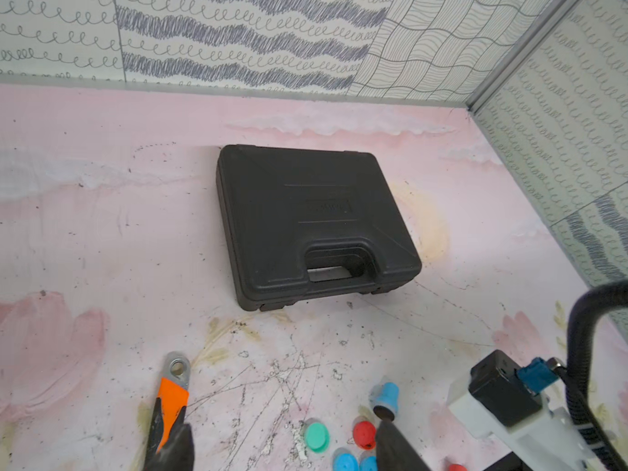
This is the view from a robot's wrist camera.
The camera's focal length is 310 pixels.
Tell me the sideways offset of the black case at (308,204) relative to the end effector. In mm, please. Roughly is fine. -> right 27 mm
Along the tool's pointing axis, how far past the tip is the black case in mm? Roughly is fine. -> about 297 mm
